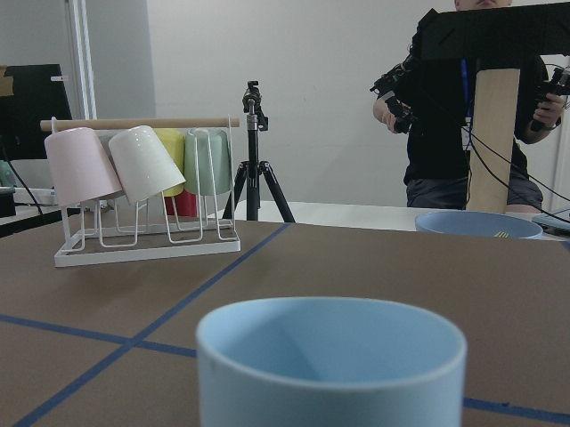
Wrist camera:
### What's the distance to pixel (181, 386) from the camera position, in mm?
~273 mm

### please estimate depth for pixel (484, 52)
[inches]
~42.0 in

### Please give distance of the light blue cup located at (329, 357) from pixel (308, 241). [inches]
~16.3 in

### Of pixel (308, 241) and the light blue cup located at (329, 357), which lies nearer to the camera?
The light blue cup located at (329, 357)

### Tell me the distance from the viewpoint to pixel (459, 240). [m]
~0.583 m

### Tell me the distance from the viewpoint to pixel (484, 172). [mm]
~1119 mm

